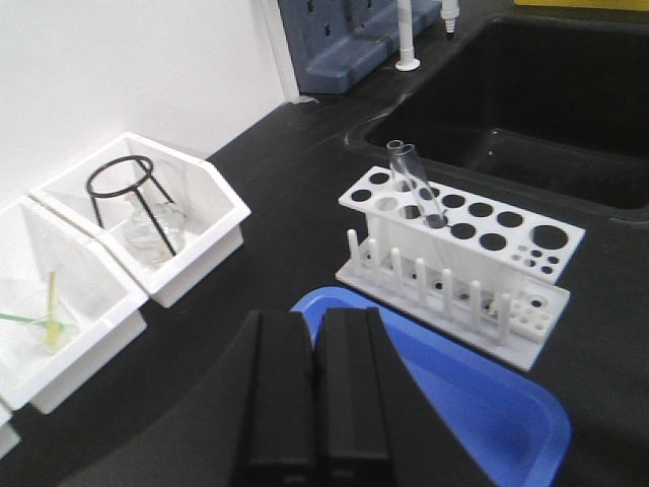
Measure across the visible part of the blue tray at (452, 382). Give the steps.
True size ≈ 24.9 cm
Edge pixels: (332, 287), (558, 466)
Size in pixels = √((558 − 332)² + (466 − 287)²) = 288 px
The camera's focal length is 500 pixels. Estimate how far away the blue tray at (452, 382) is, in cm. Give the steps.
Depth = focal length × true size ÷ size in pixels = 500 × 24.9 ÷ 288 = 43.2 cm
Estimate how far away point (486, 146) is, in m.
1.077
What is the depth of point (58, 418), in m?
0.509
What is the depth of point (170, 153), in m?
0.645
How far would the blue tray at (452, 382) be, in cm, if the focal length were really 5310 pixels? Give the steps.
Depth = focal length × true size ÷ size in pixels = 5310 × 24.9 ÷ 288 = 459.1 cm
